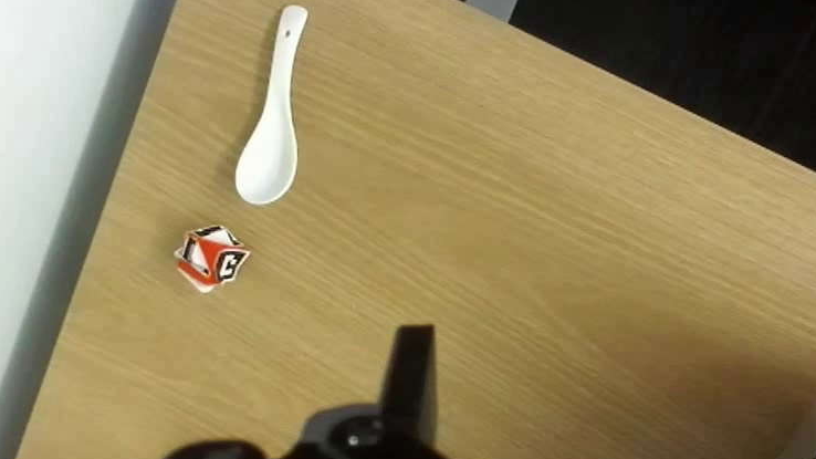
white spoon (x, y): (x=273, y=133)
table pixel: (x=577, y=220)
